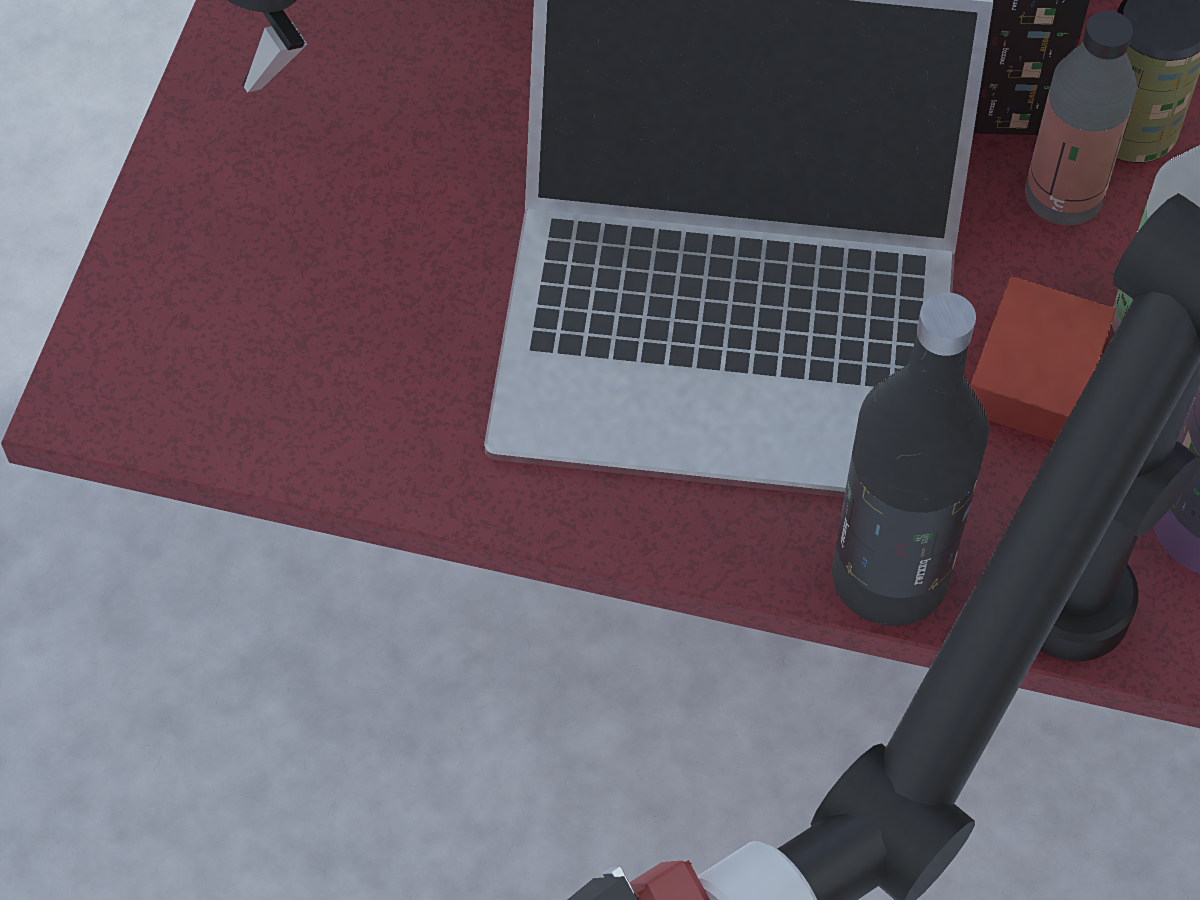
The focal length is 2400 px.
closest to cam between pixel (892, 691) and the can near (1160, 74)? The can near (1160, 74).
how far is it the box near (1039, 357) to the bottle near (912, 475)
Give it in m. About 0.26 metres.
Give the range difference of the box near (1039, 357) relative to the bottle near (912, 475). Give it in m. About 0.22 metres.
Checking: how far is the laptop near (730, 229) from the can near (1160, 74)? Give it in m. About 0.31 metres.
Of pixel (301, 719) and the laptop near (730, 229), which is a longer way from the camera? Pixel (301, 719).
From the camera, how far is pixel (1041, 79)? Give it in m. About 1.68 metres.
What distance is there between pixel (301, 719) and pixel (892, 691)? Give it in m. About 0.60 metres.
